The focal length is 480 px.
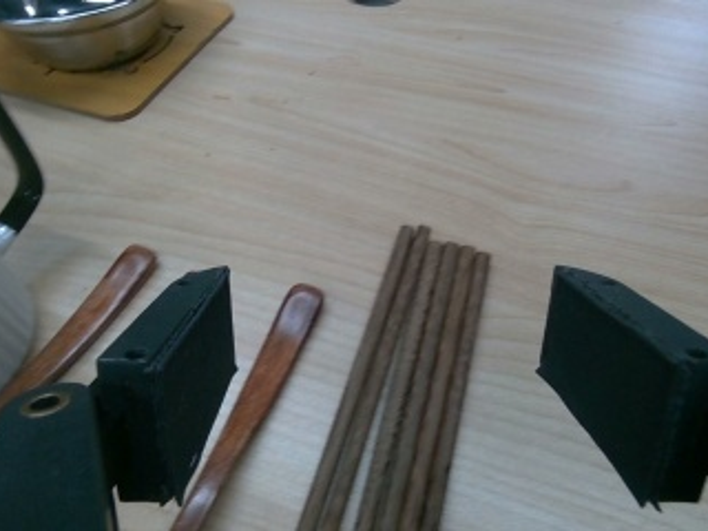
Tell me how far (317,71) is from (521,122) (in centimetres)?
12.9

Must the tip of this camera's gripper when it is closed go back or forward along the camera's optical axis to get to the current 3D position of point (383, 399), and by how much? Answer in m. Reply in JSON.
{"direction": "forward", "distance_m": 0.066}

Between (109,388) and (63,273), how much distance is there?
173mm

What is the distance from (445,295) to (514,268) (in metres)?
0.04

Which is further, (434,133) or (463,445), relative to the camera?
(434,133)

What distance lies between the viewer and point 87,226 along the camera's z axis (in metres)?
0.23

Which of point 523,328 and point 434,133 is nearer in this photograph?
point 523,328

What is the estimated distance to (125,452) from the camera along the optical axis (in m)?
0.07

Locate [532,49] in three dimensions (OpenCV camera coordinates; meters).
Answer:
(0.119, -0.144, 0.321)

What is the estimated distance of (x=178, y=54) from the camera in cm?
30.7

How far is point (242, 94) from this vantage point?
289mm

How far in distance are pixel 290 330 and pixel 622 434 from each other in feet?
0.43

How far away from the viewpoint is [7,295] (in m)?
0.17

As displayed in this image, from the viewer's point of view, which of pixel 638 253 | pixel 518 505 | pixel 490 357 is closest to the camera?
pixel 518 505

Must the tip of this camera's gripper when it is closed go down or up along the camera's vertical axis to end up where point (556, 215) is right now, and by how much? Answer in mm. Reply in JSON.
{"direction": "up", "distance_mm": 31}

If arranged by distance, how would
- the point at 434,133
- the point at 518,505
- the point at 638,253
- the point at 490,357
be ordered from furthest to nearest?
the point at 434,133
the point at 638,253
the point at 490,357
the point at 518,505

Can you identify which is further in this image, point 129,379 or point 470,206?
point 470,206

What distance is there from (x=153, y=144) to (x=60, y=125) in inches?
2.36

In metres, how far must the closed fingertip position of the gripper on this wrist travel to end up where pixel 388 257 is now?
0.11

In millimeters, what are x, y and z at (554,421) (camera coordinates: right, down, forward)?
(73, 57, 176)

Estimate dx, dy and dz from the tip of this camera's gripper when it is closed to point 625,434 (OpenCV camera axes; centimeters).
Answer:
(3.7, 2.1, -3.4)

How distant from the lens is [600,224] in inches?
9.12

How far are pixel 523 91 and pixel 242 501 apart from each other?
0.879 ft

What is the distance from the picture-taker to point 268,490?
161 mm

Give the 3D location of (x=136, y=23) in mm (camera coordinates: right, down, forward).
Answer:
(-128, -142, 278)

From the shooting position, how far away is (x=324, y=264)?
0.21 m

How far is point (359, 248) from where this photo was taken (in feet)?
0.72
